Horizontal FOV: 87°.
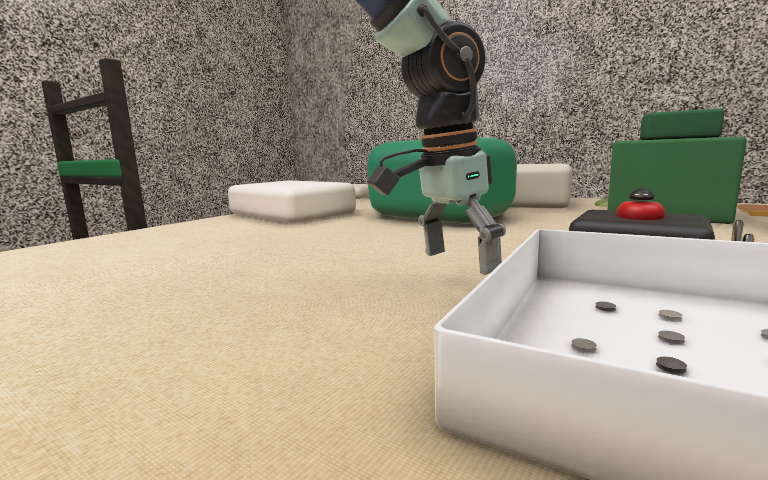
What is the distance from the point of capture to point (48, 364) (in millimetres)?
364

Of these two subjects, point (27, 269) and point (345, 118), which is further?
point (345, 118)

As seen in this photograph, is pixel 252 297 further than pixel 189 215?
No

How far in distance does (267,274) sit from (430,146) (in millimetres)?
319

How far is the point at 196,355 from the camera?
37.1cm

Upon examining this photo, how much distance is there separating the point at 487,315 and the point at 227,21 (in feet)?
8.489

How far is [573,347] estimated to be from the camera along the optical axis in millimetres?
353

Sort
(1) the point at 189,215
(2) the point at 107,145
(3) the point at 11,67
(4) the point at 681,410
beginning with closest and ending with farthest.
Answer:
(4) the point at 681,410 → (3) the point at 11,67 → (2) the point at 107,145 → (1) the point at 189,215

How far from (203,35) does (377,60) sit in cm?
96.0

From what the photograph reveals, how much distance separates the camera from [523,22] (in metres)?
1.841

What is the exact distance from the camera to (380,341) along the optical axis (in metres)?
0.386

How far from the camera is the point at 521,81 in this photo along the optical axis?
6.214ft

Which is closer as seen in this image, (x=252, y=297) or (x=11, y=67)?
(x=252, y=297)

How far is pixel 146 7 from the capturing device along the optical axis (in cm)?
198.9

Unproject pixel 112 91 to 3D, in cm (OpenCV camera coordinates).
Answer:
(-69.6, -38.1, 104.6)

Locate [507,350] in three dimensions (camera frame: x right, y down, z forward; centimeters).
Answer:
(6.8, 6.1, 22.5)

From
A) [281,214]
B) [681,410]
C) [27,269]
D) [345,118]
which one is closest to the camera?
[681,410]

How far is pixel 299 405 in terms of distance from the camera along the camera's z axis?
0.292 metres

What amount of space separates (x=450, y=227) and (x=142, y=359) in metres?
0.690

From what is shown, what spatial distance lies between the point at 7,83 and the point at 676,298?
2.254 meters

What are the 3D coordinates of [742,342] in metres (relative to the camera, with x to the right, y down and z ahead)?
(0.311, 0.089, 0.354)

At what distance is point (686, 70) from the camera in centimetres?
154.6

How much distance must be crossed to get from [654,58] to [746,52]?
0.902 feet
